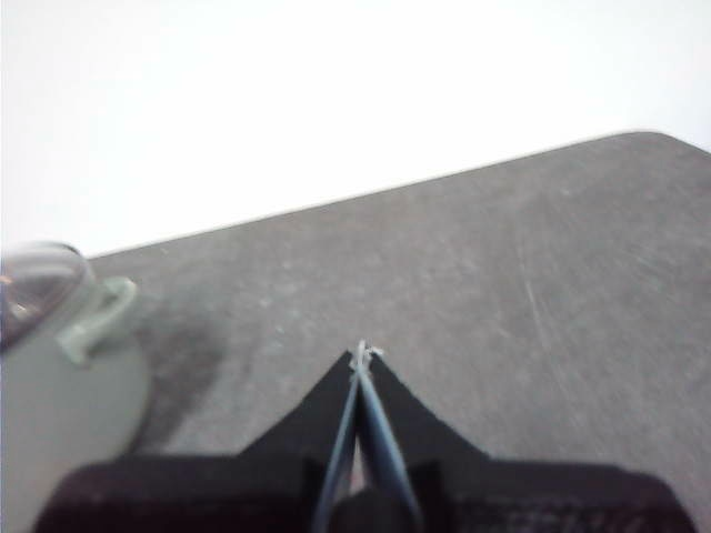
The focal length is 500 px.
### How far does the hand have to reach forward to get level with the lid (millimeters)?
277 mm.

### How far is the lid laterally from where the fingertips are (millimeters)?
Left: 272 mm.

